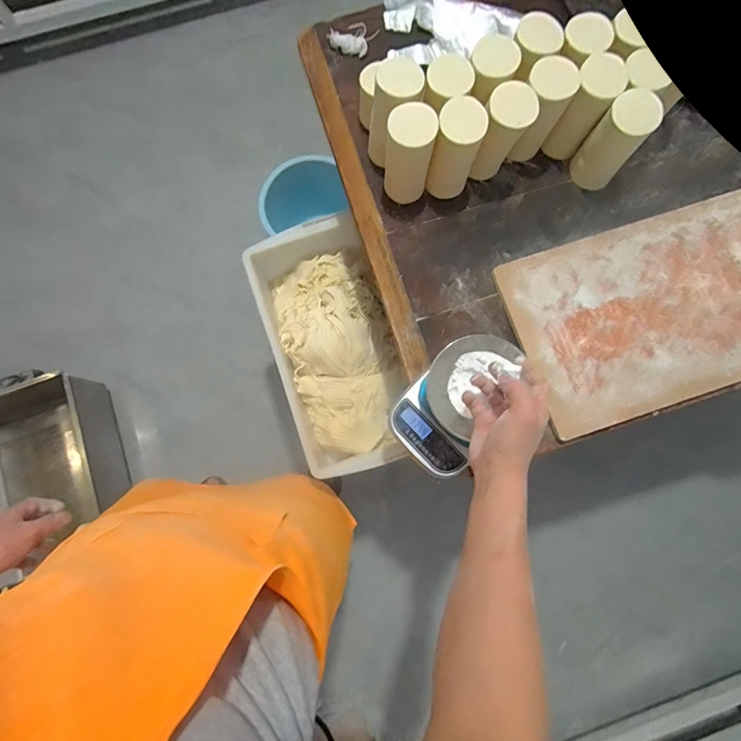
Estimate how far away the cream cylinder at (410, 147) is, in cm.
64.5
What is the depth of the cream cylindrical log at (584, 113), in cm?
66.4
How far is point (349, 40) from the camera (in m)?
0.75
